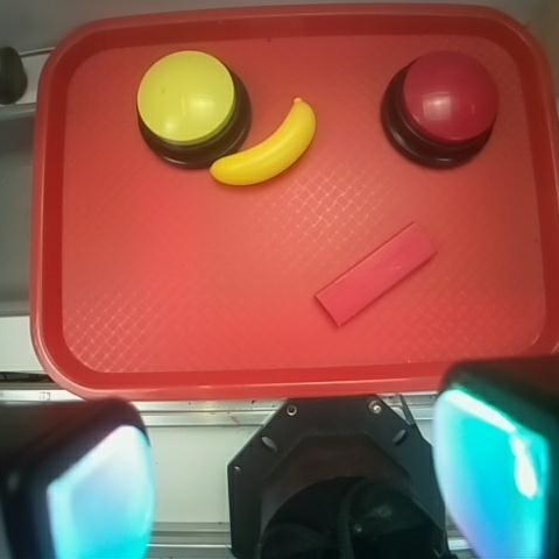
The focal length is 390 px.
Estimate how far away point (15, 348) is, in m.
0.290
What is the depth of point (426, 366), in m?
0.283
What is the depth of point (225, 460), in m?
0.287
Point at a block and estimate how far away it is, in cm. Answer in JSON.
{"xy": [374, 274], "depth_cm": 28.0}
